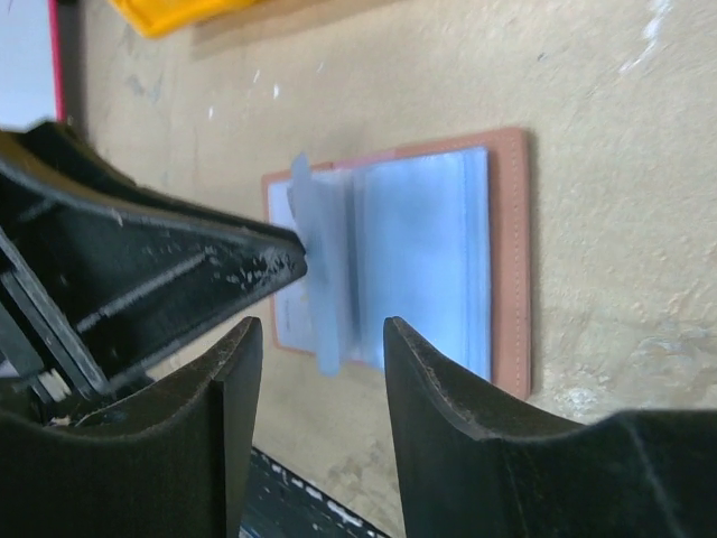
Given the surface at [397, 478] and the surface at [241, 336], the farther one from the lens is the surface at [397, 478].
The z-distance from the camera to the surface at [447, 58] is 20.2 cm.
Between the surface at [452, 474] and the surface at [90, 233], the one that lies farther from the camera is the surface at [90, 233].
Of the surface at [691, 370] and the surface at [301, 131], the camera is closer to the surface at [691, 370].
